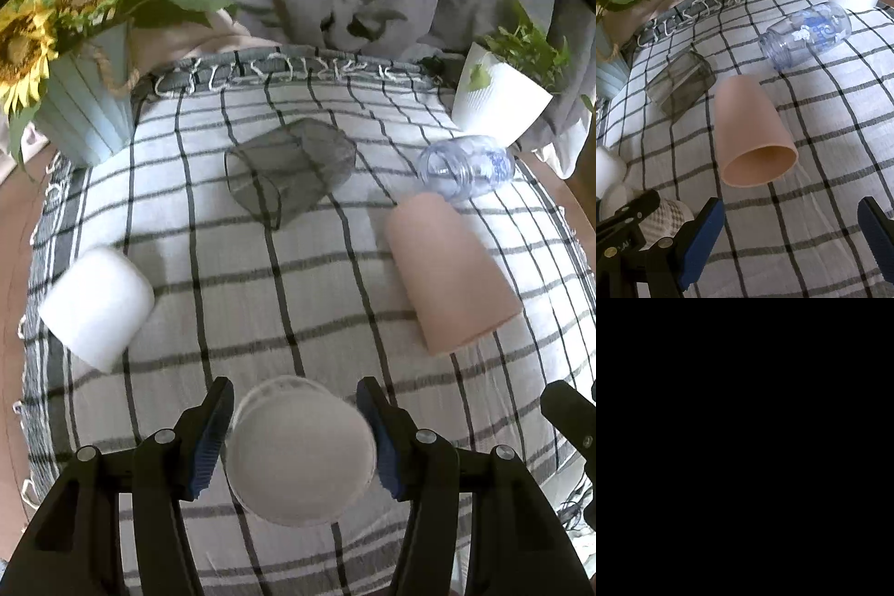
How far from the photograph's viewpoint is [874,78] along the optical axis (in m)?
0.233

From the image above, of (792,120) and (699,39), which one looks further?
(699,39)

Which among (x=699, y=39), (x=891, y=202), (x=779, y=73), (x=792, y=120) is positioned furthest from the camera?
(x=699, y=39)

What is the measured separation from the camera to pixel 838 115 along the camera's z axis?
230 mm

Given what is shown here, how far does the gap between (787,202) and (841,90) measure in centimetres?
15.5

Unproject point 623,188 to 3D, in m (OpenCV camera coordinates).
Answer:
(-0.114, 0.036, 0.168)

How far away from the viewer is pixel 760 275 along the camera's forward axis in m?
0.191

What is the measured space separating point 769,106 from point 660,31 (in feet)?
1.383

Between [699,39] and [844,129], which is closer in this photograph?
[844,129]

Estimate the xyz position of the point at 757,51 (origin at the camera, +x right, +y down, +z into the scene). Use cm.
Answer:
(1.5, -15.7, 31.6)

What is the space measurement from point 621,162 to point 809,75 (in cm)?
30.7

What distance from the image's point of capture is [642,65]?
16.89 inches

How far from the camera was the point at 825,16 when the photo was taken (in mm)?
219

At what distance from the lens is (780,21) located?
0.242 meters

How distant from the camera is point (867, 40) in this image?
26.1 cm

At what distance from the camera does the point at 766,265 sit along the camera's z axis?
193 mm

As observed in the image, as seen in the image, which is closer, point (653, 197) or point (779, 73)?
point (653, 197)

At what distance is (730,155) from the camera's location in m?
0.175

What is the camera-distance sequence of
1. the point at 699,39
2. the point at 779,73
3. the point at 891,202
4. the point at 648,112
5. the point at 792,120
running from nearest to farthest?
1. the point at 891,202
2. the point at 792,120
3. the point at 779,73
4. the point at 648,112
5. the point at 699,39

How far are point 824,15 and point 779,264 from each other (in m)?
0.301

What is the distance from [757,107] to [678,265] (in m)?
0.156

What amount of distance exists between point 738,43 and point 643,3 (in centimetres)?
30.5

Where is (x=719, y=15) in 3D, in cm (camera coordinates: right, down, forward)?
(-7.2, -29.5, 40.4)
